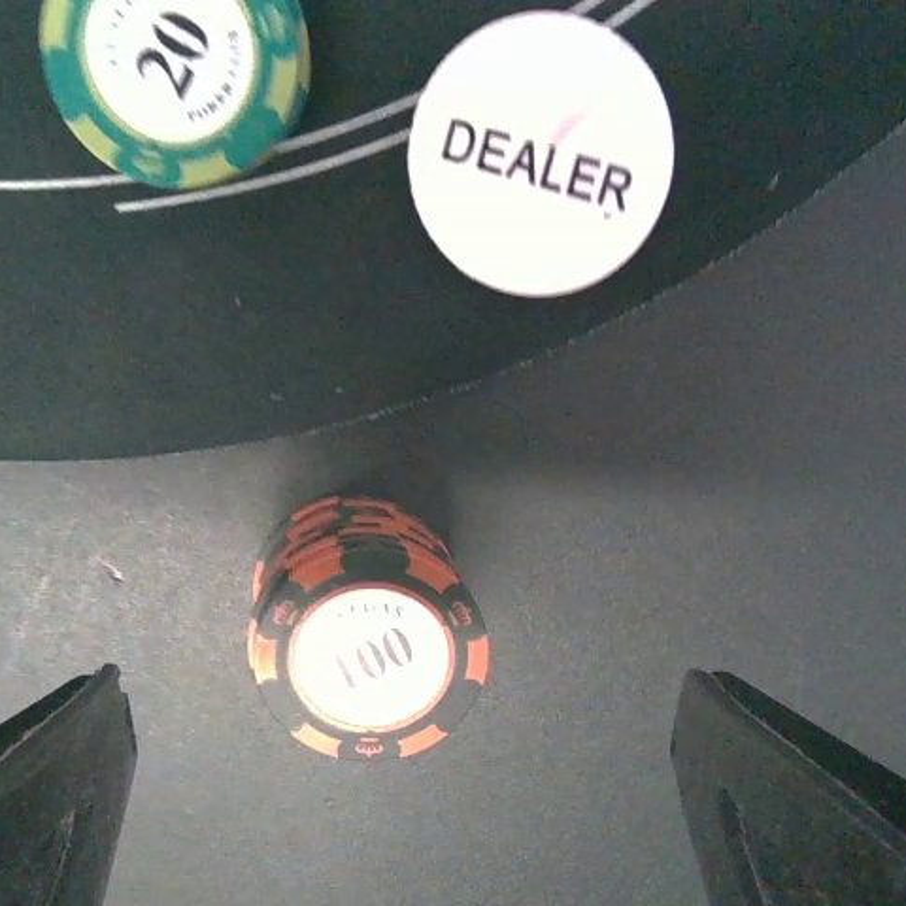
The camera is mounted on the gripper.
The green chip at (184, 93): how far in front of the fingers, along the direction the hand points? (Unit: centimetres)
5.7
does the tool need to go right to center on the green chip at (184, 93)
No.
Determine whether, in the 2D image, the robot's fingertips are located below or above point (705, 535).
Below.
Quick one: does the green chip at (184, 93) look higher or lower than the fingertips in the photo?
Higher.
